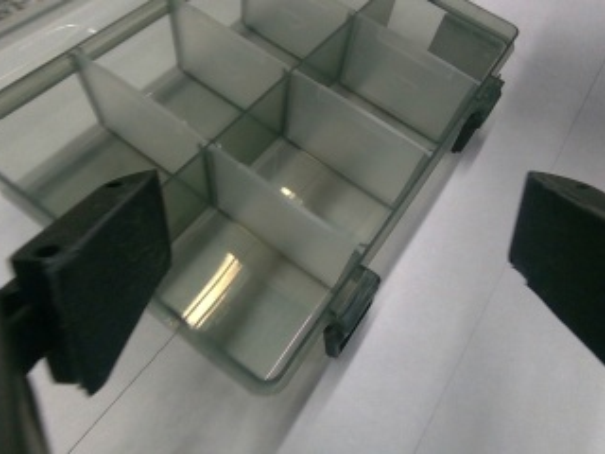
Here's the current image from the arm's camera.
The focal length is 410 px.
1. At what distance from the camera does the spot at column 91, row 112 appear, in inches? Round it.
7 in
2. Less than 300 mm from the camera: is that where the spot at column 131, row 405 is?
yes
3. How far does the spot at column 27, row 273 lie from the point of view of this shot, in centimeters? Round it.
7 cm
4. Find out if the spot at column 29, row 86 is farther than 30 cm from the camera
no
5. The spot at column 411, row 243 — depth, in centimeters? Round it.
18 cm
